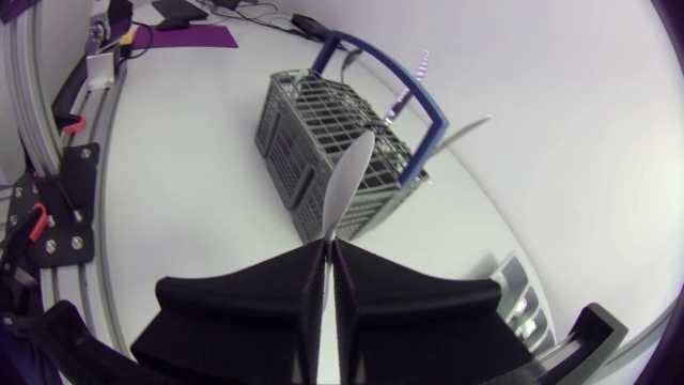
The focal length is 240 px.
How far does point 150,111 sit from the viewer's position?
12.81 inches

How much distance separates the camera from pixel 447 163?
670mm

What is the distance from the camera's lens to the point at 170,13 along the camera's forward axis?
2.080ft

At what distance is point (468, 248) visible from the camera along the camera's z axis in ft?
1.455

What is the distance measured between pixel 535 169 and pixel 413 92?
2.011ft

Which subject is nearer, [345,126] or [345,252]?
[345,252]

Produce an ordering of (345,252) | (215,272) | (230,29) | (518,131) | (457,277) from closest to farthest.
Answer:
(345,252), (215,272), (457,277), (518,131), (230,29)

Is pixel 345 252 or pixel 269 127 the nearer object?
pixel 345 252

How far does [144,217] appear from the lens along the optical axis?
22.4 cm

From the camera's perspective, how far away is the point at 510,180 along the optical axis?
0.605 m

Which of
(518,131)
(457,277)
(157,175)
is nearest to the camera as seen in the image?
(157,175)

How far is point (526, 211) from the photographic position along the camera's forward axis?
22.34 inches

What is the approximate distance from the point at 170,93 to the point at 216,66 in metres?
0.171

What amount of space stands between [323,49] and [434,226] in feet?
1.224

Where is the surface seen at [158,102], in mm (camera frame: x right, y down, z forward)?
(-320, -144, 348)

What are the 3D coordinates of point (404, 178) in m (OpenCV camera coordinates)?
(0.075, -0.002, 0.243)

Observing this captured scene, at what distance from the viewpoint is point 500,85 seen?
575 mm

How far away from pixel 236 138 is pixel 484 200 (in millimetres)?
681

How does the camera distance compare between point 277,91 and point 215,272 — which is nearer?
point 215,272

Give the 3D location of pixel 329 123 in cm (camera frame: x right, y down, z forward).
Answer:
(-0.3, -6.8, 28.7)

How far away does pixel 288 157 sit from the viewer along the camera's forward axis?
30.3cm

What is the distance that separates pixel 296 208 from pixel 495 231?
1.811ft

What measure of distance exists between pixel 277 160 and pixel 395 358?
31.1cm
